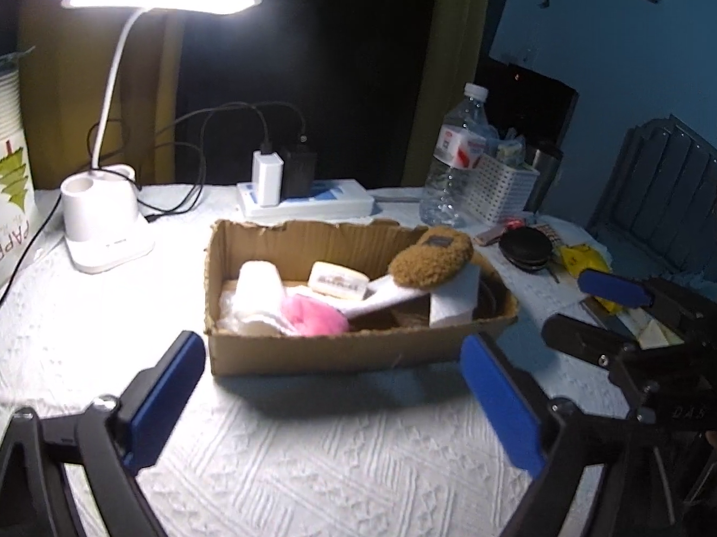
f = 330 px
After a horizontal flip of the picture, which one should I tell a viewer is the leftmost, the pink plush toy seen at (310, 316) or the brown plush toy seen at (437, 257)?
The brown plush toy

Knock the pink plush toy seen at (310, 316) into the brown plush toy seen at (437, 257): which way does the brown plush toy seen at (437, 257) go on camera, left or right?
Right

